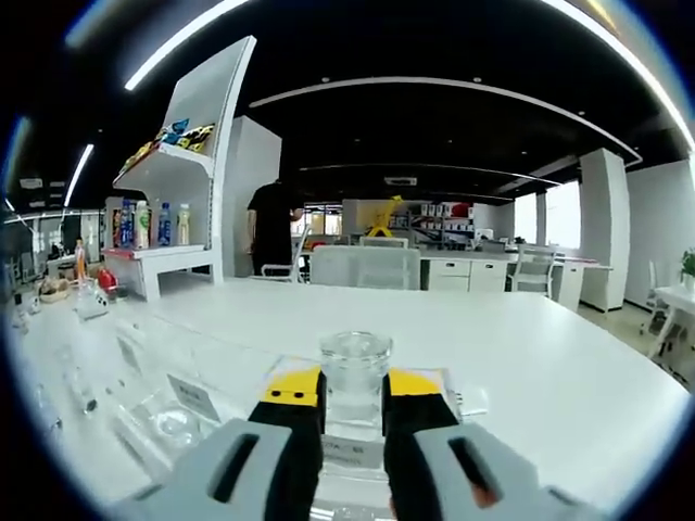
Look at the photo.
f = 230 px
Nearer to camera: point (207, 117), or point (350, 375)?
=> Point (350, 375).
Nearer to camera: point (503, 358), or point (222, 99)?
=> Point (503, 358).
Nearer to camera: point (213, 404), or point (413, 301)?
=> Point (213, 404).
distance point (213, 404) and point (503, 358)
=> 42.6 cm.
What's the as-the-crow-flies distance from point (222, 99) to point (413, 301)?
=> 119.6 cm.
